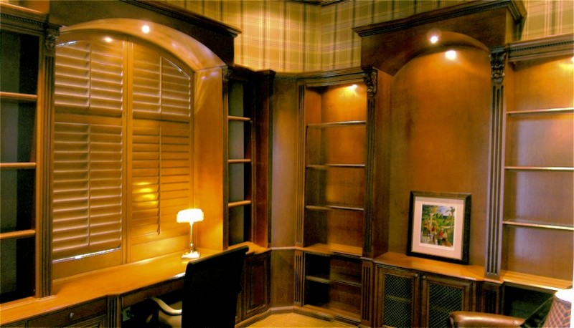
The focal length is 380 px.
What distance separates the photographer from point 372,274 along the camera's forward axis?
3.63 meters

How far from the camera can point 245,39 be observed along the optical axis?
4301 mm

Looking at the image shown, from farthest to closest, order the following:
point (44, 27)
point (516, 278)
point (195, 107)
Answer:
point (195, 107) > point (516, 278) > point (44, 27)

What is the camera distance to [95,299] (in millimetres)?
2525

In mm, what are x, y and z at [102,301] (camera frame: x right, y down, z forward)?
(-1238, 926, 2566)

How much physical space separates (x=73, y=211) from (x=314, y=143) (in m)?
2.44

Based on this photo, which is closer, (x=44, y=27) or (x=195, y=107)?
(x=44, y=27)

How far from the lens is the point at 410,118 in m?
3.80

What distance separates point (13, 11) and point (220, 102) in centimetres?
169

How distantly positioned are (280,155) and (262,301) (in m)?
1.54

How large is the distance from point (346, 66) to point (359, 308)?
264 cm

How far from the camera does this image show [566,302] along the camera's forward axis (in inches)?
34.9

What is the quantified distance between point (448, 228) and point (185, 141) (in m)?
2.59

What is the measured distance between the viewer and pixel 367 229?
3.69 m

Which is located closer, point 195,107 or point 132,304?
point 132,304

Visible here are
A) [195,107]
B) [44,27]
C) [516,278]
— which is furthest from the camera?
[195,107]

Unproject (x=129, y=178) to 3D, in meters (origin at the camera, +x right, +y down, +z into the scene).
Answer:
(-1.31, 0.12, 3.19)

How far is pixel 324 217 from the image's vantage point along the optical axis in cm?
432

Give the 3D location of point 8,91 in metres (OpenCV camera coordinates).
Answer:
(-1.81, -0.47, 2.48)

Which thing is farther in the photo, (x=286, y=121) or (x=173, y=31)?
(x=286, y=121)

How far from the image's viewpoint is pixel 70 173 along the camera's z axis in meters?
2.82

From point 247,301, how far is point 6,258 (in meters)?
2.05

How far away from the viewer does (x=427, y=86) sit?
3.70 m
